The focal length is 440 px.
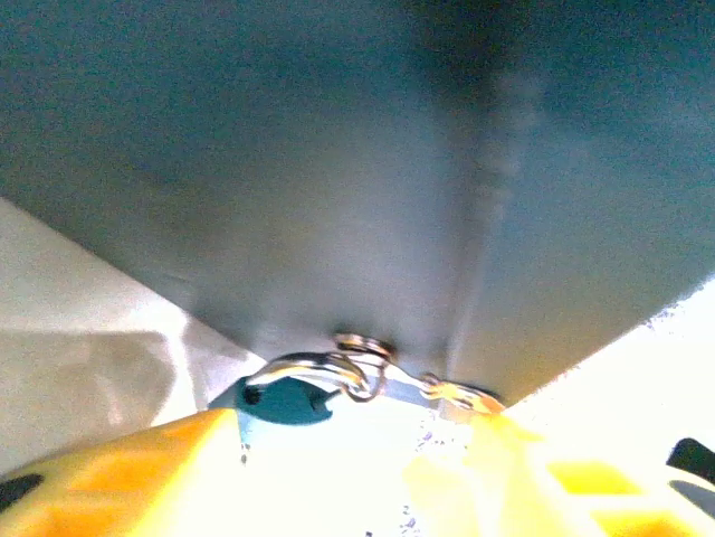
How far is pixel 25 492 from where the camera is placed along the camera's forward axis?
6.0 cm

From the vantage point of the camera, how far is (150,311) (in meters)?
0.090

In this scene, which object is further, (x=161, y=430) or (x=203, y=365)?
(x=203, y=365)

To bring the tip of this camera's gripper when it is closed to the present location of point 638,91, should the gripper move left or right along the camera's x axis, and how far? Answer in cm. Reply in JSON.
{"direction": "right", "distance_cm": 1.8}

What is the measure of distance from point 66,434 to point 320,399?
0.050m

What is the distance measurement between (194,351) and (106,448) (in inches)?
1.47

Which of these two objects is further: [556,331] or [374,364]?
[374,364]

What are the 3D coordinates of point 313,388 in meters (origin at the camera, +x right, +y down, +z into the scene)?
(-0.008, 0.027, 0.101)

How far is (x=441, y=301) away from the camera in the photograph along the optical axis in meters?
0.061

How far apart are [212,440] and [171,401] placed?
3.3cm

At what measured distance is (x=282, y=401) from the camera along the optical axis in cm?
9.9

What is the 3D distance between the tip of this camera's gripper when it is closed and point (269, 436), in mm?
20

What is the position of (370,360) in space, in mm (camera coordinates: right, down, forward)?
(4, 18, 92)

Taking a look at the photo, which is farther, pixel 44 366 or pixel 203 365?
pixel 203 365

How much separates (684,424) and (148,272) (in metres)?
0.678

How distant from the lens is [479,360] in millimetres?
79

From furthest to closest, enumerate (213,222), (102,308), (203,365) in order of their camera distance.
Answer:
(203,365)
(102,308)
(213,222)

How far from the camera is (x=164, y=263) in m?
0.072

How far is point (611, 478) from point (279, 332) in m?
0.065

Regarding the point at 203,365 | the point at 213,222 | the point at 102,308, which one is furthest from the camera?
the point at 203,365

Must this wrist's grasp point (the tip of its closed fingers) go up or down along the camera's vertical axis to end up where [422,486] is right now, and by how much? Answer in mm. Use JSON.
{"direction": "down", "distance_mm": 54}

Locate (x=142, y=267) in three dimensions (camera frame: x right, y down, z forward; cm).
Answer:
(-3.6, -0.1, 7.6)

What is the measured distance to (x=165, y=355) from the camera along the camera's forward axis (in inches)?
3.85

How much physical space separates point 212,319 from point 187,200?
5.1cm

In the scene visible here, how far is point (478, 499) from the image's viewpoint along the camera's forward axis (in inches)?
3.26

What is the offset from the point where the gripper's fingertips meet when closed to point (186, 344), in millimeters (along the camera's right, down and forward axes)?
(-40, -17, 11)

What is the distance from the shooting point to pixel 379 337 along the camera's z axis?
0.081m
